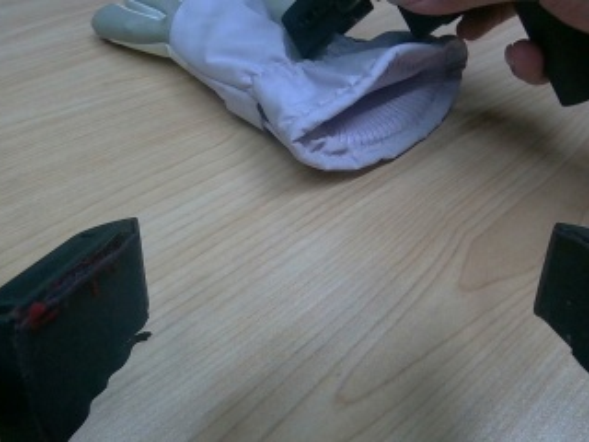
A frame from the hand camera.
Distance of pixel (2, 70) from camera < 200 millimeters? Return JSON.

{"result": false}

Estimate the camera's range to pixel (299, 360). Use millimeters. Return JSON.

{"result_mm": 124}

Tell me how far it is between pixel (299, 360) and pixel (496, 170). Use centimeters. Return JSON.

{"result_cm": 12.7}

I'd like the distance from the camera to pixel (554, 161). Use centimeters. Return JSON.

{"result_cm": 18.5}

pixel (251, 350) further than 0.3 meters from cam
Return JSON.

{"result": false}

